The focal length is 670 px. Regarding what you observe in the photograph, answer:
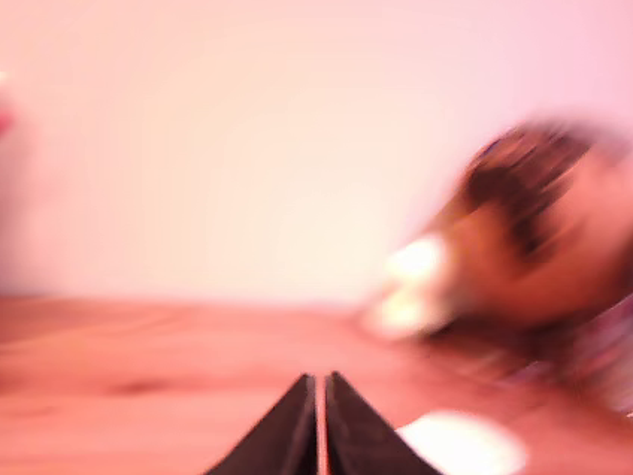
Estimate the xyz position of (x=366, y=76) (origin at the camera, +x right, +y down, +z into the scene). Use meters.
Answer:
(0.059, -0.191, 0.809)

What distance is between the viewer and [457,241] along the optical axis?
848mm

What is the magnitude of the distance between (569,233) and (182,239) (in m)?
0.435

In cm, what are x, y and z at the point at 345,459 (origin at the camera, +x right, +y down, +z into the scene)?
(0.4, 3.3, 9.9)

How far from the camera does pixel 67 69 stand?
69.6 centimetres

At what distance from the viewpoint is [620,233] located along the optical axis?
29.18 inches

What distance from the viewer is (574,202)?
2.423 feet

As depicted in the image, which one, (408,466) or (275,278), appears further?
(275,278)

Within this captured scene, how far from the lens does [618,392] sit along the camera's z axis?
2.447ft

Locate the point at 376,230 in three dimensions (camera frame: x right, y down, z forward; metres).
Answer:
(0.079, -0.009, 0.882)

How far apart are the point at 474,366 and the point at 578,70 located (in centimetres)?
42.1

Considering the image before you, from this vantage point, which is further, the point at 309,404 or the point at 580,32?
the point at 580,32

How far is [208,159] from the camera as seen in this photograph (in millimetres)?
775

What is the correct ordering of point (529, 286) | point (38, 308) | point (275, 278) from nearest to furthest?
1. point (38, 308)
2. point (529, 286)
3. point (275, 278)

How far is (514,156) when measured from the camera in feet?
2.572

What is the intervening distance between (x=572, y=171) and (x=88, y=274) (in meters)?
0.550

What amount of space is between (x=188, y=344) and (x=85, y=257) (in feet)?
0.576

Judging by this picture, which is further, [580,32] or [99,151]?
[580,32]

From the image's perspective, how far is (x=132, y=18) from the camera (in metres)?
0.704

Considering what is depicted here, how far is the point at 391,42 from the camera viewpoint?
0.806m

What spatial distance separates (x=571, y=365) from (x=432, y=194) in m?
0.276

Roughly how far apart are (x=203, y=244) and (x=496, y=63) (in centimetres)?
42.9

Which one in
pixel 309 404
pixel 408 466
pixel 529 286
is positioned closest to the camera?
pixel 408 466
